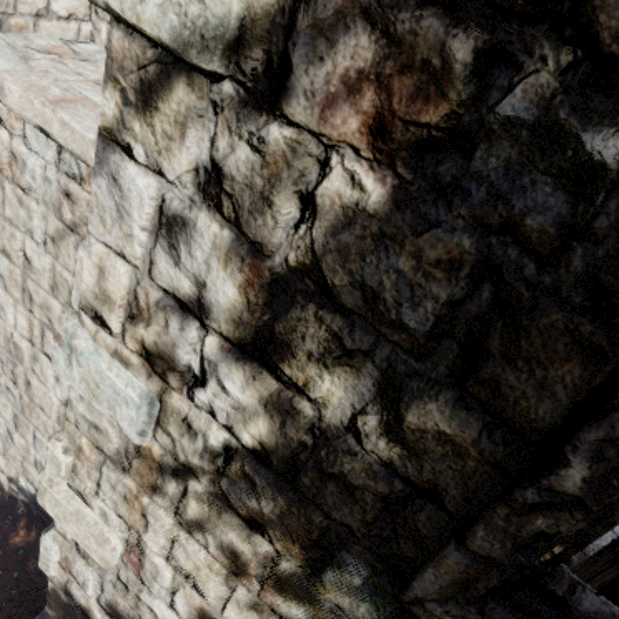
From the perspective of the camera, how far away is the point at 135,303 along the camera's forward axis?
2.24 meters

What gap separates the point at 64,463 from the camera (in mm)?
3017

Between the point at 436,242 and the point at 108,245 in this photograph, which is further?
the point at 108,245

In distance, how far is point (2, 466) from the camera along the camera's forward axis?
6.96 m

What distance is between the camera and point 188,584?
2822 millimetres

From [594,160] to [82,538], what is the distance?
337cm

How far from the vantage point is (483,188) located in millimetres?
1398

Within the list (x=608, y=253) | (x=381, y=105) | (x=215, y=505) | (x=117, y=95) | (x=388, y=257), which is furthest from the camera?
(x=215, y=505)

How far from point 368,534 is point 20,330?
187 inches

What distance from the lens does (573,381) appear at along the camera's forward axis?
1423mm

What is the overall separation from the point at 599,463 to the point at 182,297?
1.50 m

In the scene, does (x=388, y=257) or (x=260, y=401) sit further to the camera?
(x=260, y=401)

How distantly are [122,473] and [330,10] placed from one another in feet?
7.73

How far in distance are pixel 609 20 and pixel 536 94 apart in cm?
17

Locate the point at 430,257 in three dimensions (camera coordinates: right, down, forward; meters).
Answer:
(0.32, -0.13, 1.52)

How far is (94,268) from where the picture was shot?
2311 millimetres

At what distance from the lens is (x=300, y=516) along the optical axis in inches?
84.3

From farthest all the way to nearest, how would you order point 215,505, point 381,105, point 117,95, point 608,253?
point 215,505 > point 117,95 > point 381,105 > point 608,253

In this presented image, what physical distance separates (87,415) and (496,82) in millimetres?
2438

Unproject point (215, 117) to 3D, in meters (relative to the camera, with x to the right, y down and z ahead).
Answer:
(-0.30, -0.59, 1.74)

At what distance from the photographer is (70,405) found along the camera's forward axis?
9.27 feet

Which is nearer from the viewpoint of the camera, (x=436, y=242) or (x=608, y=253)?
(x=608, y=253)

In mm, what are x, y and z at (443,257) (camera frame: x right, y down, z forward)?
(356, -131, 1500)
